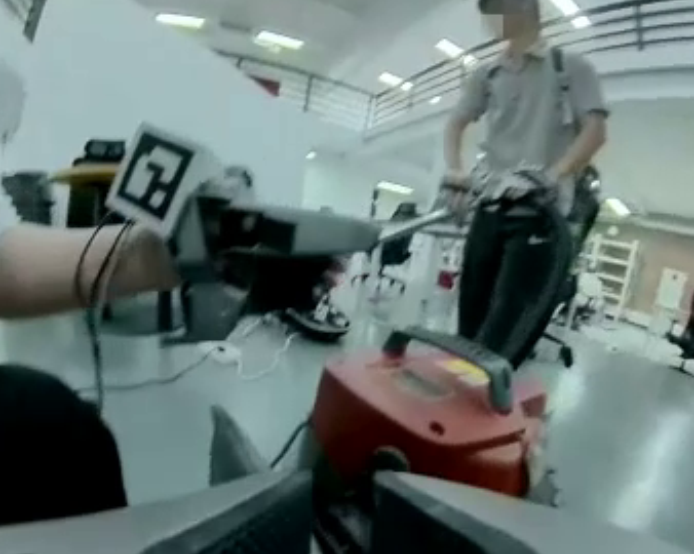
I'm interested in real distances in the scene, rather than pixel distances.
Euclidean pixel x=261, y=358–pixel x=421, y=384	1.2 meters
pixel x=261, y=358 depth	1.3 meters
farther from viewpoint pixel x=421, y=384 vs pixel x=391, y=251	pixel x=391, y=251
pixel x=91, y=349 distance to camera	1.1 meters
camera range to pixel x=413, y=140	5.3 meters
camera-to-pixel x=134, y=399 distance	0.8 meters
